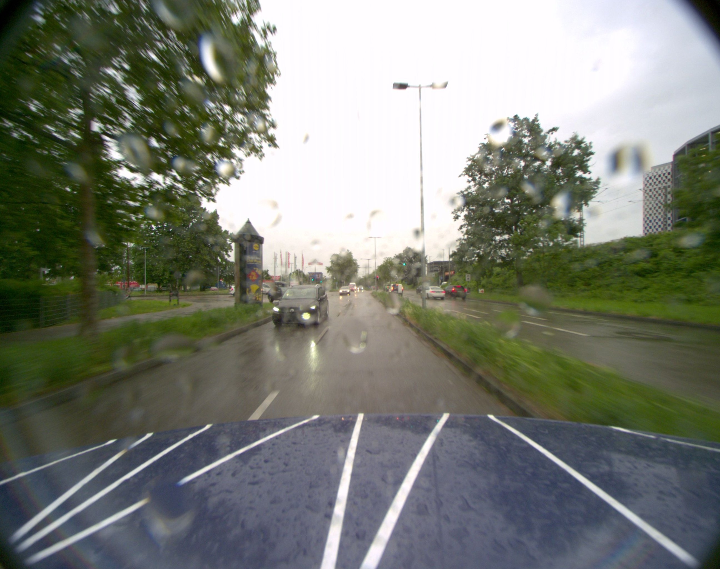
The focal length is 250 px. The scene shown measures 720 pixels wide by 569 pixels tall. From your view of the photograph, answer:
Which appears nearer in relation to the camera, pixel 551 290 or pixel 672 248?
pixel 672 248

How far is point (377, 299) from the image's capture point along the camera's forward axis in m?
26.9

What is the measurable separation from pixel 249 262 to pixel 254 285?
1.32 m

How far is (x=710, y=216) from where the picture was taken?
9335mm

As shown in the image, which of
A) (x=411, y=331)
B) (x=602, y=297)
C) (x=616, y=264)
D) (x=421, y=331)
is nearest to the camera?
(x=421, y=331)

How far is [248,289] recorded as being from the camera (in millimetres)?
14088

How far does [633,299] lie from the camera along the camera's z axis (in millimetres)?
18154

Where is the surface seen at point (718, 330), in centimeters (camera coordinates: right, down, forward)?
(1296, 155, 918)

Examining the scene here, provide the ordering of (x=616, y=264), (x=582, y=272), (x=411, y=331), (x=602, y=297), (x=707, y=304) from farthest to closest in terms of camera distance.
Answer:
(x=582, y=272), (x=616, y=264), (x=602, y=297), (x=707, y=304), (x=411, y=331)

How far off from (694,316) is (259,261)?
72.7 feet

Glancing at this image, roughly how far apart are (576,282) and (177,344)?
34194mm

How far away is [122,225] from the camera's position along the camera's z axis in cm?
1007

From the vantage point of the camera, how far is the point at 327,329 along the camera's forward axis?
31.9ft

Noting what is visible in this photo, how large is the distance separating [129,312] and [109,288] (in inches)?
289

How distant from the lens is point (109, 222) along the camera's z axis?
350 inches

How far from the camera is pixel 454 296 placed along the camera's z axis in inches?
1120

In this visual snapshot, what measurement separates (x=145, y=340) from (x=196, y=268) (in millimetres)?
58819

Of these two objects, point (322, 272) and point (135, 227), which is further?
point (322, 272)

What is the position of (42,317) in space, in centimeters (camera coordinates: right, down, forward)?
(-1330, 125, 1052)

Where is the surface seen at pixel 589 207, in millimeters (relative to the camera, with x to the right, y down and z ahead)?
(29390, -10235, 32624)

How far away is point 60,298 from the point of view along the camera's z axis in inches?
485

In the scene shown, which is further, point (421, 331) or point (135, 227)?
point (135, 227)

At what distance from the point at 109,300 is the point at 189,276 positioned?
142ft
